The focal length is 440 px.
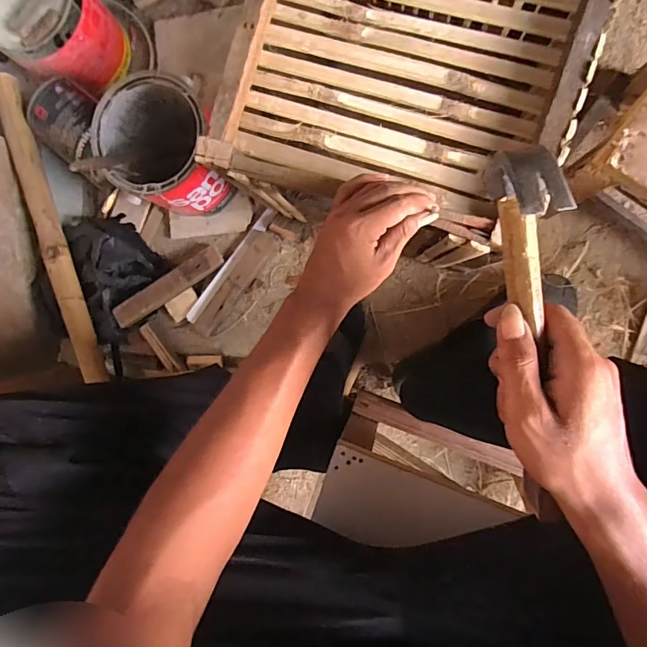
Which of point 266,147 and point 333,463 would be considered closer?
point 266,147

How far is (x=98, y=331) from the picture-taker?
26.78 inches

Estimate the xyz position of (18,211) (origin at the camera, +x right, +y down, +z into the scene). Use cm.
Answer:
(-47.6, -17.6, 65.7)

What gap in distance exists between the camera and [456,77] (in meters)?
0.413

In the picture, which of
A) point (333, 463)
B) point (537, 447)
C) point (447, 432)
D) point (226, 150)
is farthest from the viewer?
point (447, 432)

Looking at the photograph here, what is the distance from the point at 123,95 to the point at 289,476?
0.621 m

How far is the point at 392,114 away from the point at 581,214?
378 mm

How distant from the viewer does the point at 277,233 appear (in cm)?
67.2

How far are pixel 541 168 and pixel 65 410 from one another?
15.14 inches

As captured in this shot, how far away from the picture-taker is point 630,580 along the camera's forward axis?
10.50 inches

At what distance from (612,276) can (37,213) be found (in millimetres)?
828

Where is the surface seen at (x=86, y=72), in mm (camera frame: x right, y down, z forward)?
(-362, -383, 640)

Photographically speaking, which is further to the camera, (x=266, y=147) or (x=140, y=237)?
(x=140, y=237)

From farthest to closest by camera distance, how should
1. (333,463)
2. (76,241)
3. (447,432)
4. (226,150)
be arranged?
(76,241) → (447,432) → (333,463) → (226,150)

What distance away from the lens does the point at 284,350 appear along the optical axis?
358mm

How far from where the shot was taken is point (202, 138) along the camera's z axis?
410 mm

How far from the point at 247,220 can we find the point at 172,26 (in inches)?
13.61

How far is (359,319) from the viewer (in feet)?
2.130

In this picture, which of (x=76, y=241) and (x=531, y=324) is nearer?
(x=531, y=324)

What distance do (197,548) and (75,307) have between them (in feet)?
1.652

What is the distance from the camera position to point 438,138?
0.419m

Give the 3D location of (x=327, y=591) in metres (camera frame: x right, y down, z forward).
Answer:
(0.002, 0.214, 0.358)

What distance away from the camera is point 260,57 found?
1.411 feet
